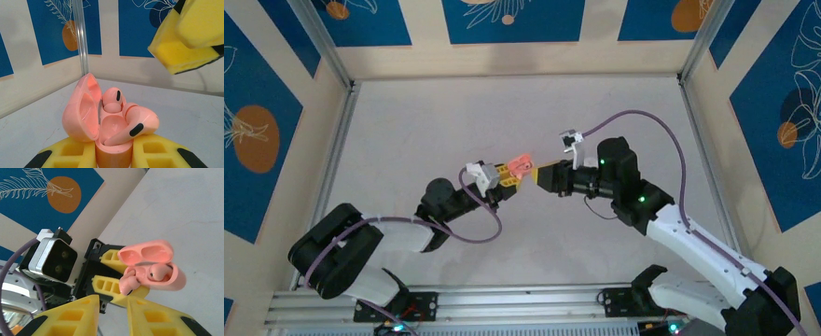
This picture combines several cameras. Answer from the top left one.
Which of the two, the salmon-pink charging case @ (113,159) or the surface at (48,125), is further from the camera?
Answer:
The surface at (48,125).
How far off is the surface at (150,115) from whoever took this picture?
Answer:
2.8 inches.
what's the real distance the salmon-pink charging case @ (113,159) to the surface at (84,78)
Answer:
2.0 inches.
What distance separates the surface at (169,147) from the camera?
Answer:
2.5 inches.
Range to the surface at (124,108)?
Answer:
3.5 inches.
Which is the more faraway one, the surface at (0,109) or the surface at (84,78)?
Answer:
The surface at (0,109).
